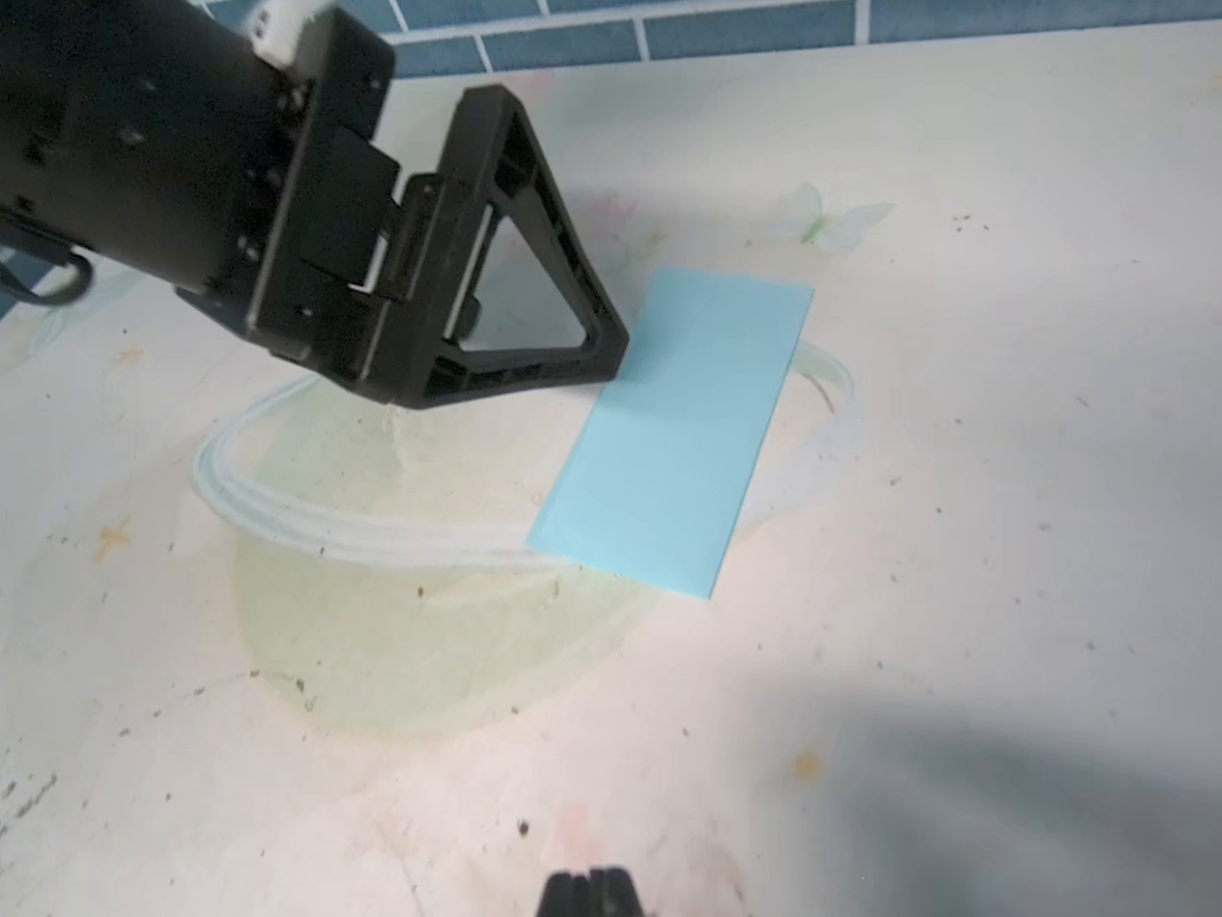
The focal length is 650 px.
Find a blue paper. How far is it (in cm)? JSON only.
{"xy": [643, 501], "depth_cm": 21.3}
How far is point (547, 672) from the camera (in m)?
0.193
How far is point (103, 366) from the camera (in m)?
0.377
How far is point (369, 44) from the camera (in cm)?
13.9
